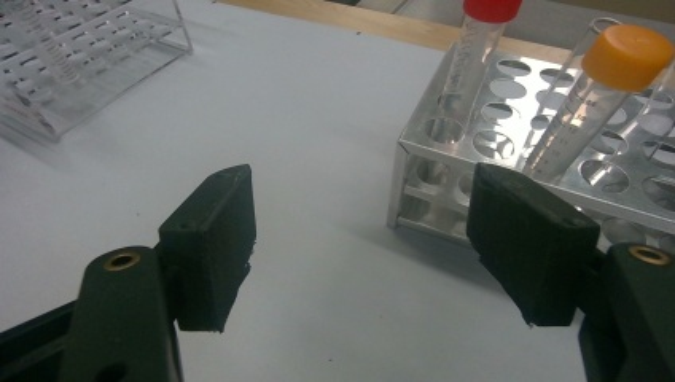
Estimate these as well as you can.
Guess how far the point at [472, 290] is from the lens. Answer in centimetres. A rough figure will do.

19

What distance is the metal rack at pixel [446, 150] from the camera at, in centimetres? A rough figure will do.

16

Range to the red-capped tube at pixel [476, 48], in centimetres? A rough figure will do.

14

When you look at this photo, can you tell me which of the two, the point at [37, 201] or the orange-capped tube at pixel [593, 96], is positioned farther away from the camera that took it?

point at [37, 201]

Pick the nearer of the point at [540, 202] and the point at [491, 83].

point at [540, 202]

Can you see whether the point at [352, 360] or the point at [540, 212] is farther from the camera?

point at [352, 360]

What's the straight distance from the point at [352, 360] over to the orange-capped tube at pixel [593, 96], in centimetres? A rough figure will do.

15

